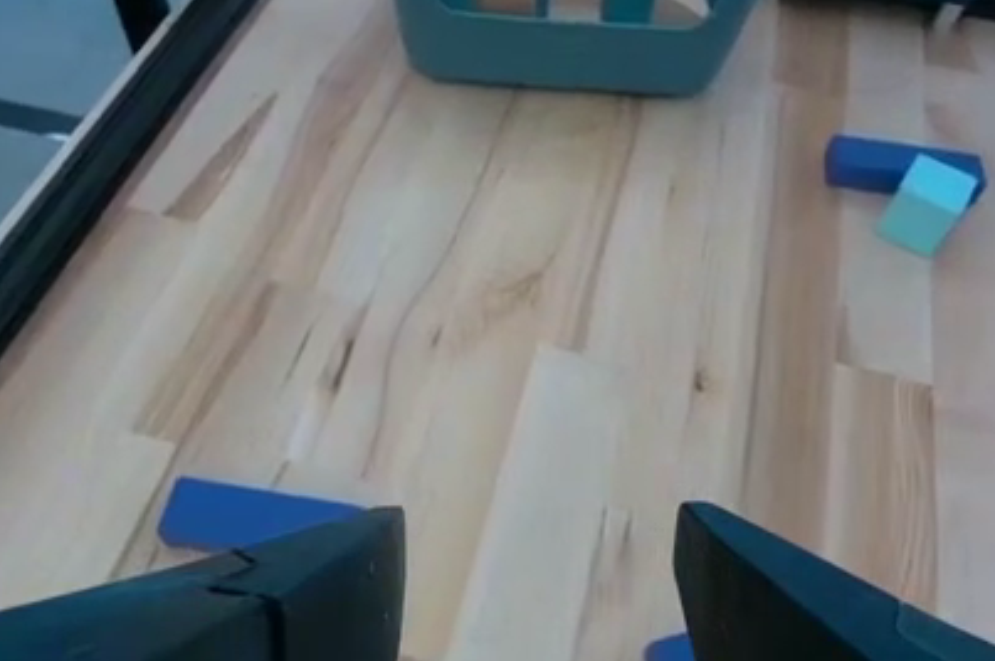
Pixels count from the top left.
Input: If the robot shifts sideways to the camera's right, does it go away from or toward the light teal cube located at (932, 201)?
Output: toward
Input: Which half of the photo should I crop off to keep the light teal cube located at (932, 201), left or right?
Output: left
